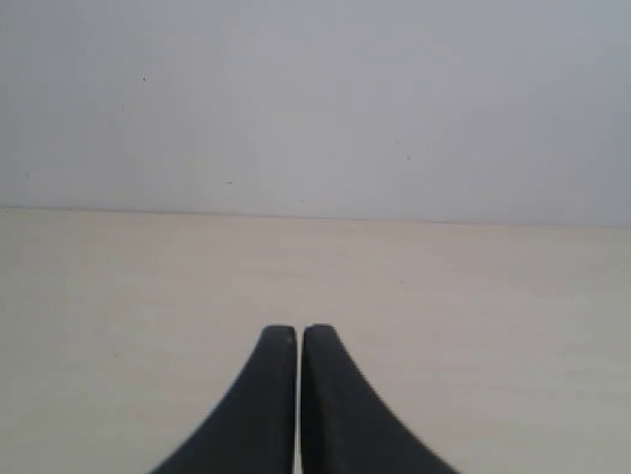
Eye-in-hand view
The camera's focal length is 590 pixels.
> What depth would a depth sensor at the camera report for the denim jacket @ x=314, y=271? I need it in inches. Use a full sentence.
No denim jacket in view, so I can't say.
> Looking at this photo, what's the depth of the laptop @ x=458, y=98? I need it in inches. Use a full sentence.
No laptop in view, so I can't say.
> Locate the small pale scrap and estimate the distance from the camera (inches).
This photo doesn't show any small pale scrap.
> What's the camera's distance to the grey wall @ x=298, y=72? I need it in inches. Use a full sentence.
The grey wall @ x=298, y=72 appears at a camera distance of 24.0 in.
